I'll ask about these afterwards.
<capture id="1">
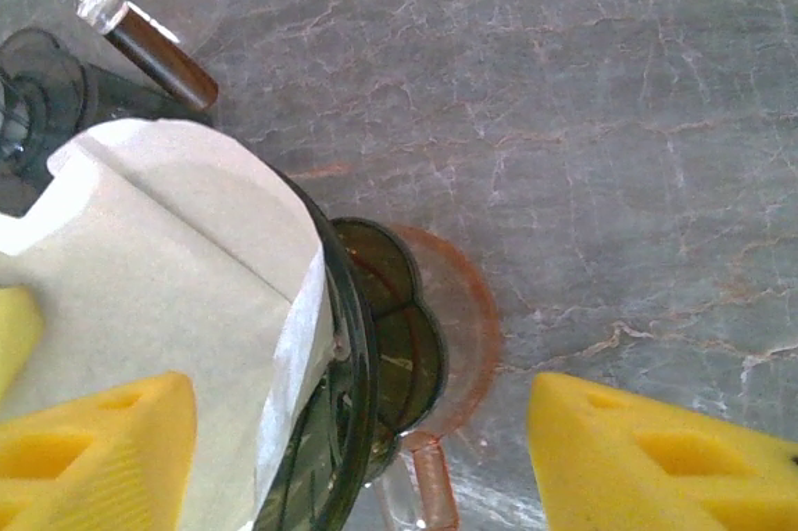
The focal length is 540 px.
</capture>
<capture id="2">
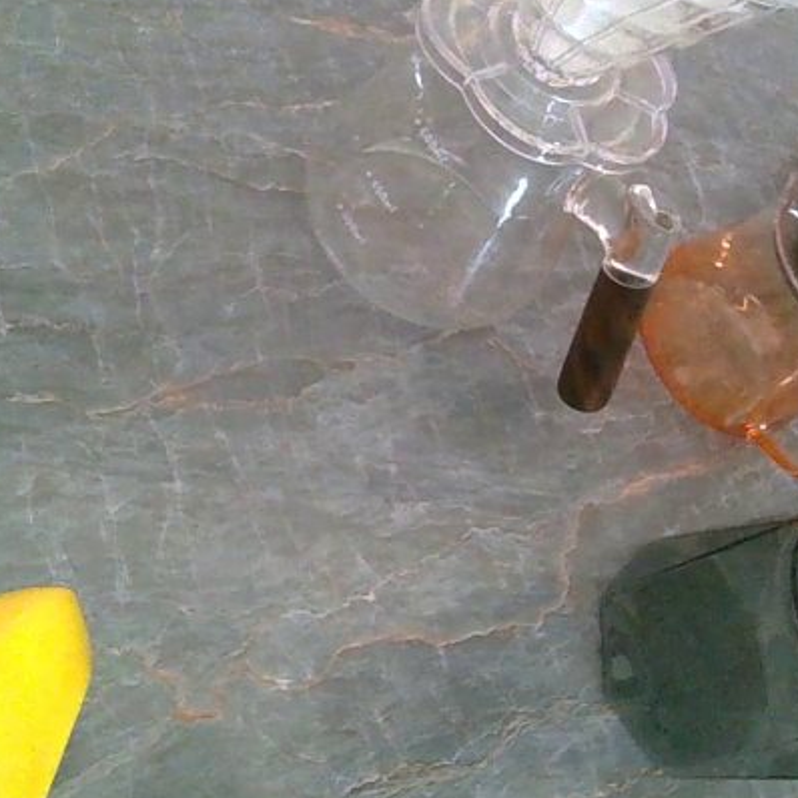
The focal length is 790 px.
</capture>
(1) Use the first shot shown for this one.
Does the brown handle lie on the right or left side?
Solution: left
